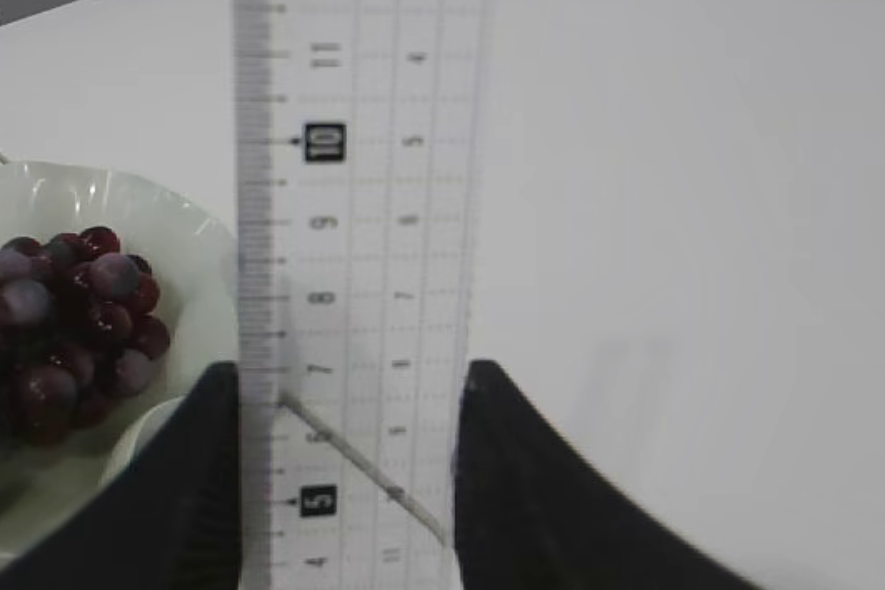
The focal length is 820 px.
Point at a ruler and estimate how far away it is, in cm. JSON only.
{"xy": [360, 4], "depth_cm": 9.3}
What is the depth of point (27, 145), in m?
0.518
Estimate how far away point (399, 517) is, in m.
0.115
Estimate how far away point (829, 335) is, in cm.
34.5
